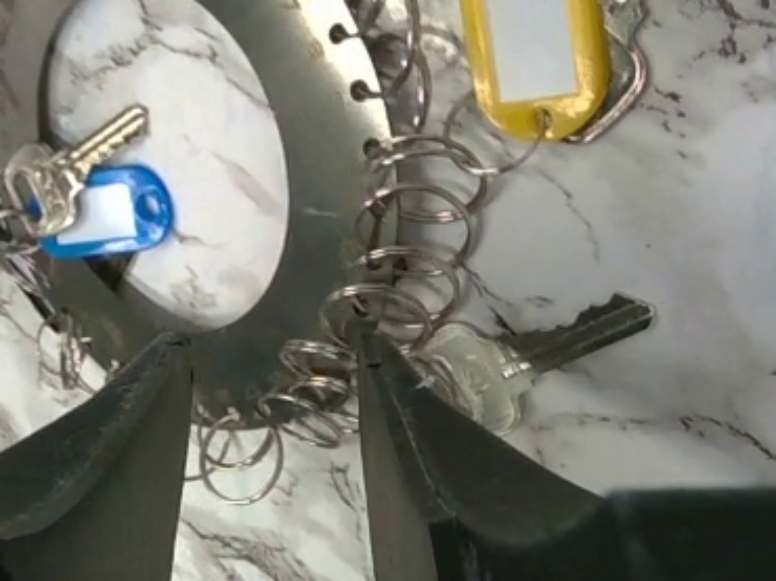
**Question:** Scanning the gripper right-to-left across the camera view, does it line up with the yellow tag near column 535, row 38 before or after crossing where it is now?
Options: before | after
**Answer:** before

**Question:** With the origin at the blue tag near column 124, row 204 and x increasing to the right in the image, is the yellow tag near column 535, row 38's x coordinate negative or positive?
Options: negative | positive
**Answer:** positive

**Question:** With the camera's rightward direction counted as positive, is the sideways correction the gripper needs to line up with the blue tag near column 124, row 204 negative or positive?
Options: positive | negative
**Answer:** negative

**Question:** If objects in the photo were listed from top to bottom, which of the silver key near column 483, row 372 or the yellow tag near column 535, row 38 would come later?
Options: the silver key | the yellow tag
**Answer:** the silver key

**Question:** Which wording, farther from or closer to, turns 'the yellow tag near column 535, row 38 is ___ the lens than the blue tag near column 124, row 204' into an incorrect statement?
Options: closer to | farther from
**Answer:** farther from

